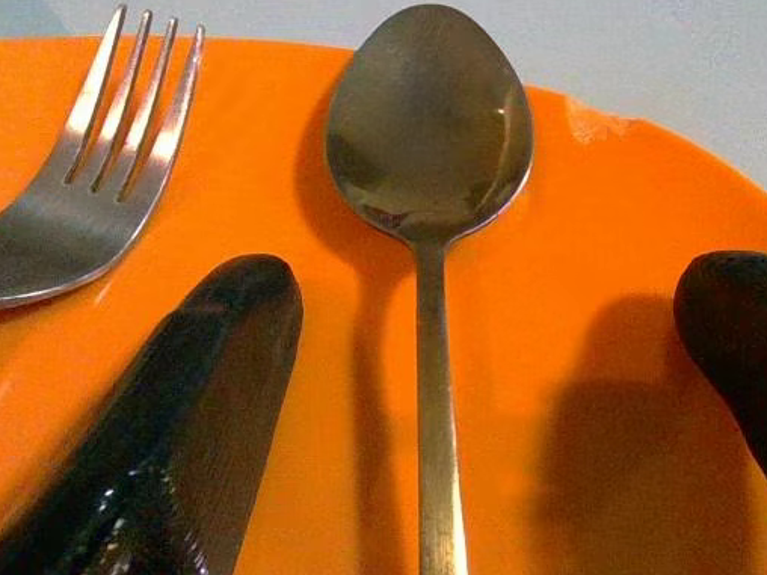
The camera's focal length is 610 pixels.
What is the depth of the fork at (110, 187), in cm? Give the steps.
Physical span ≈ 2.3 cm
Opposite edges: (53, 149), (151, 214)
Span in pixels = √((151 - 53)² + (214 - 149)²) = 118 px
Depth = focal length · physical span / span in pixels = 610 · 2.3 / 118 = 11.9 cm
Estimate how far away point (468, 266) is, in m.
0.110
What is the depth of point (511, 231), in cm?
11.4
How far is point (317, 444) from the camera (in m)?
0.095
